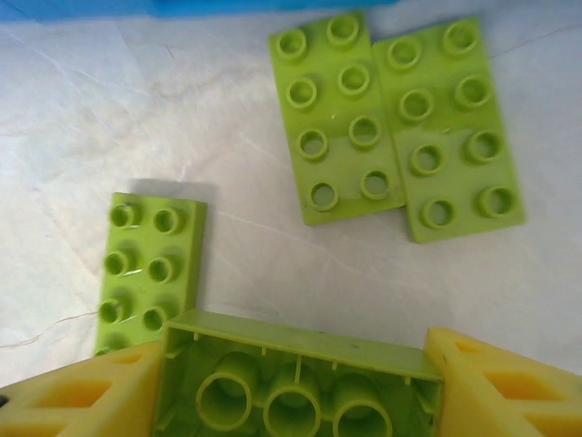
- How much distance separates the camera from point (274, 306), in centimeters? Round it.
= 12
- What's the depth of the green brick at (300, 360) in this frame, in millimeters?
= 80
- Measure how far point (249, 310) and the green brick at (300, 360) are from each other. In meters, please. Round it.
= 0.05
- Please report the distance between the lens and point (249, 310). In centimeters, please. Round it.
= 12
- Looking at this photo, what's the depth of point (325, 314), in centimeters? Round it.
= 12
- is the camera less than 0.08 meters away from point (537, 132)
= No
